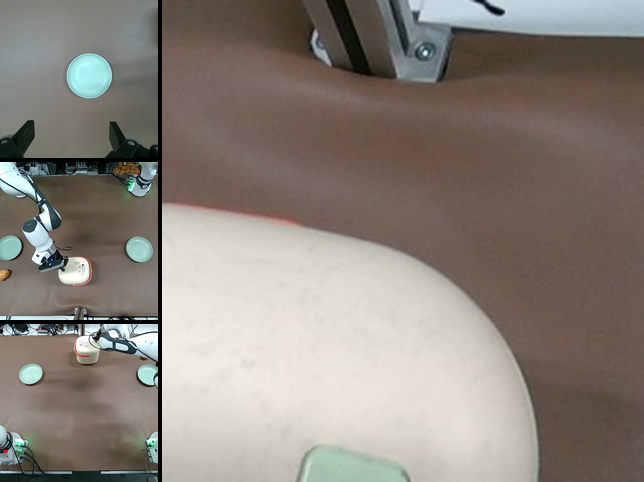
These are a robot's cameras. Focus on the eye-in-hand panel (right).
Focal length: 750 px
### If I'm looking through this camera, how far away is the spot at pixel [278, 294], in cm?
It's about 19.1 centimetres away.

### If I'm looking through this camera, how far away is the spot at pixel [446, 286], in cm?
It's about 19.6 centimetres away.

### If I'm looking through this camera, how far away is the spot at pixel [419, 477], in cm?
It's about 17.2 centimetres away.

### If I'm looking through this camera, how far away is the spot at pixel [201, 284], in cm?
It's about 19.4 centimetres away.

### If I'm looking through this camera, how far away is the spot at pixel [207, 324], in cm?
It's about 18.9 centimetres away.

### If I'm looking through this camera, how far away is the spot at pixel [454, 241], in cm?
It's about 38.8 centimetres away.

